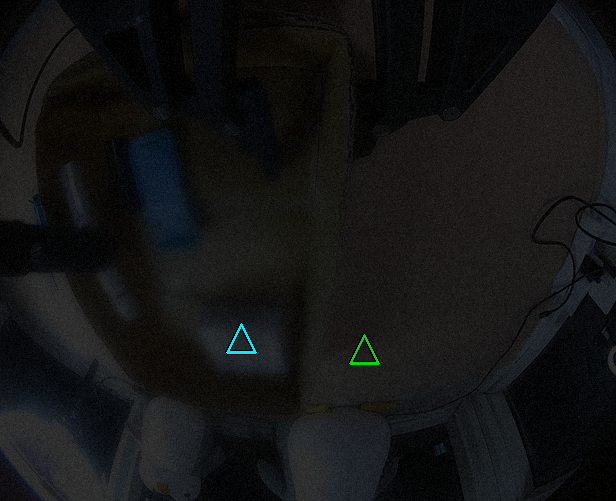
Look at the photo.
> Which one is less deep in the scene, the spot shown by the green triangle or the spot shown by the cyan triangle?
the spot shown by the cyan triangle
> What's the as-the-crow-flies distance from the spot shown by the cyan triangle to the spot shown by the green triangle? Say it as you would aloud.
one hundred twenty-five millimetres
